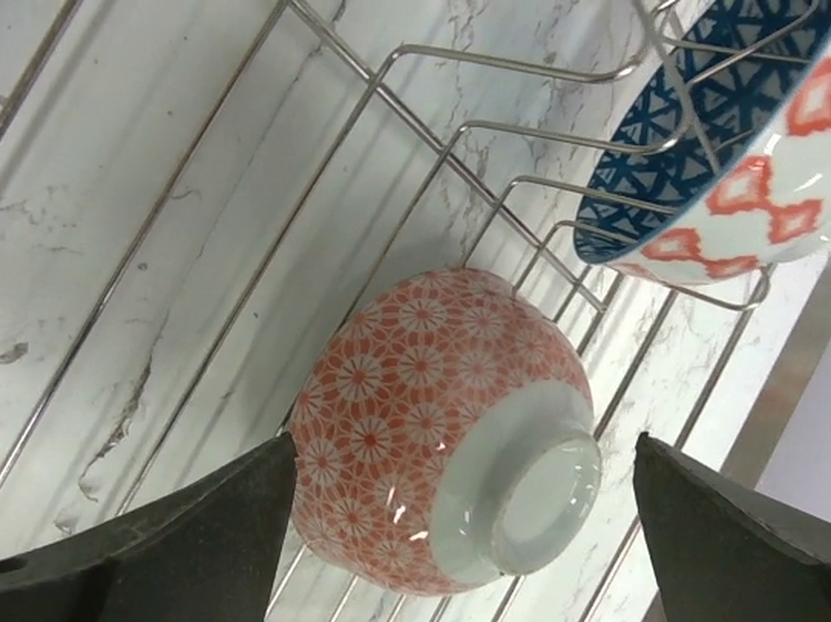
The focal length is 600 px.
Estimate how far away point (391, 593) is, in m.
0.28
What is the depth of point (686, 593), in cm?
11.4
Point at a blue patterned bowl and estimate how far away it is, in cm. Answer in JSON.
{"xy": [733, 124], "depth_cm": 22.1}
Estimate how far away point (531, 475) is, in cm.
17.4
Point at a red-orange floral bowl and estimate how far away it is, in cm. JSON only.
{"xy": [428, 431], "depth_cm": 16.6}
